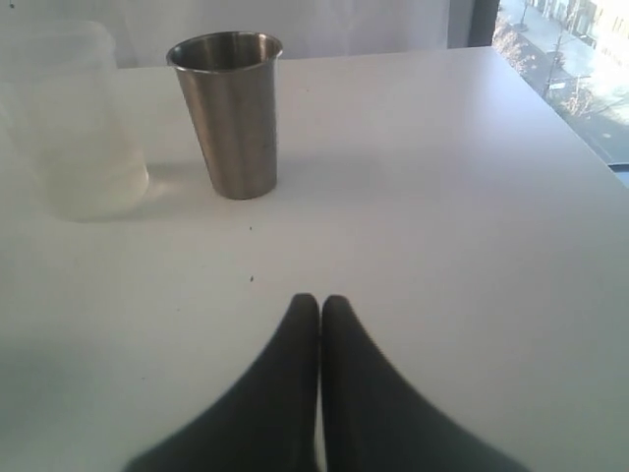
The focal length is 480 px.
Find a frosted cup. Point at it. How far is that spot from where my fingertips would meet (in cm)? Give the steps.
Where the fingertips would meet: pixel (319, 349), depth: about 12.0 cm
Frosted cup: pixel (60, 113), depth: about 36.1 cm
Forward = object depth - fingertip depth = 36.1 - 12.0 = 24.1 cm
Right of the fingertips: about -18.8 cm
Down from the fingertips: about -10.7 cm
Total distance = sqrt(forward^2 + right^2 + down^2) = sqrt(24.1^2 + (-18.8)^2 + (-10.7)^2) = 32.4 cm
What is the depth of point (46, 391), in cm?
28.3
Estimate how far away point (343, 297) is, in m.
0.318
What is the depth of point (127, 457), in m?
0.249
